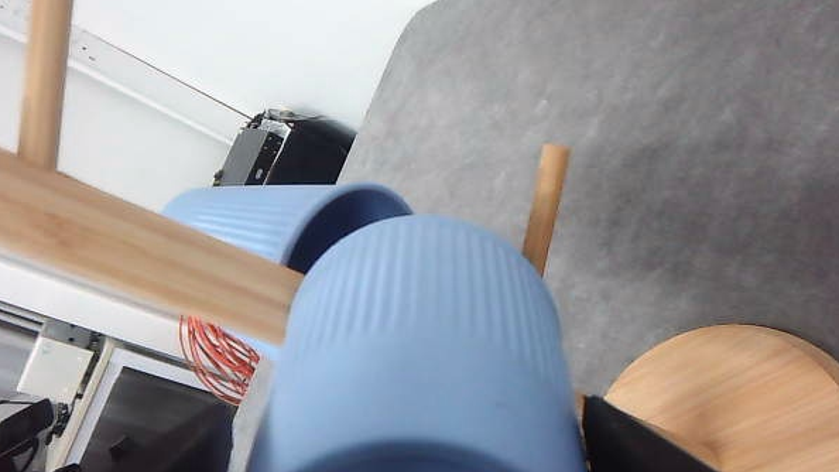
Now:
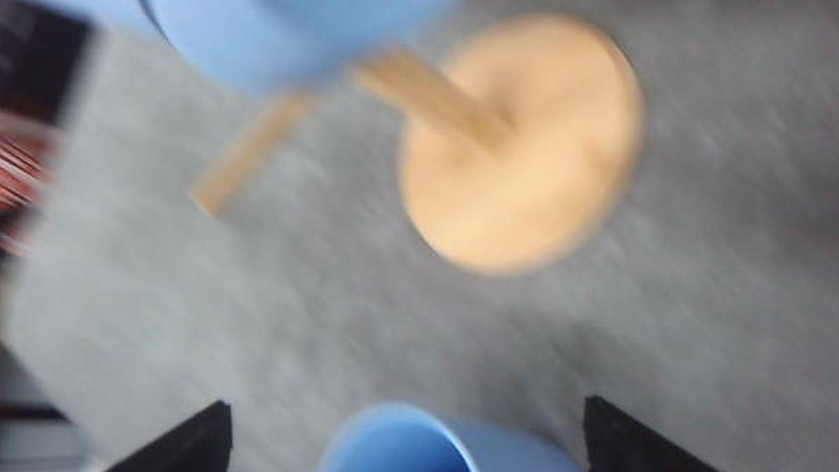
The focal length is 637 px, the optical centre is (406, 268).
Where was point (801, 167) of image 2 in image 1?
out of view
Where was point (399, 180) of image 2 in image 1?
out of view
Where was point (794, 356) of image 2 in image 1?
out of view
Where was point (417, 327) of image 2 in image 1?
out of view
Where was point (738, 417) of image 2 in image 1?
out of view
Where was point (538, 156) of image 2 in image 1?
out of view
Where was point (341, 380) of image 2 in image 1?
out of view
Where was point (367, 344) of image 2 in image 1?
out of view
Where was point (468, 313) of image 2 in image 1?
out of view
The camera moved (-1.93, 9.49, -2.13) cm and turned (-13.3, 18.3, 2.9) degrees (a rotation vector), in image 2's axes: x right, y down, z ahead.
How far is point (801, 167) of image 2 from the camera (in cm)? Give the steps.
Same point in image 1: out of view, so can't triangulate
Estimated depth: about 27.2 cm
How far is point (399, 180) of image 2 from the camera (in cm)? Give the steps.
Same point in image 1: out of view, so can't triangulate
Estimated depth: about 42.3 cm
